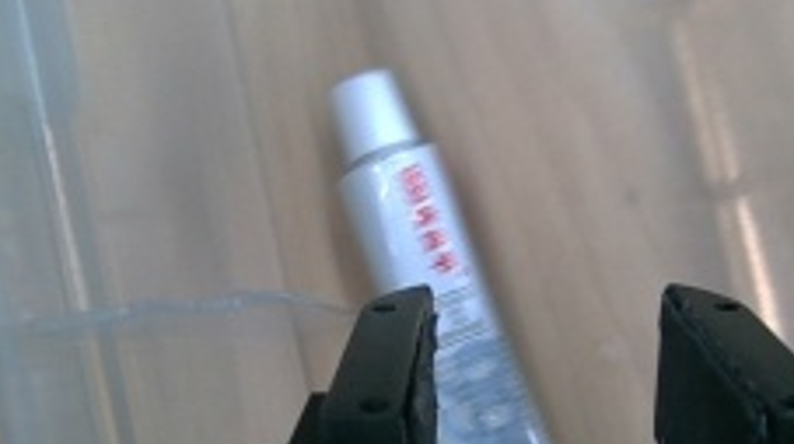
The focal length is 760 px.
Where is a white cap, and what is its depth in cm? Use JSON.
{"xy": [376, 124], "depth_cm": 15.1}
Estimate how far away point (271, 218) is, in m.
0.168
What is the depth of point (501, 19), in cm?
17.1
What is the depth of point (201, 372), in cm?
16.7
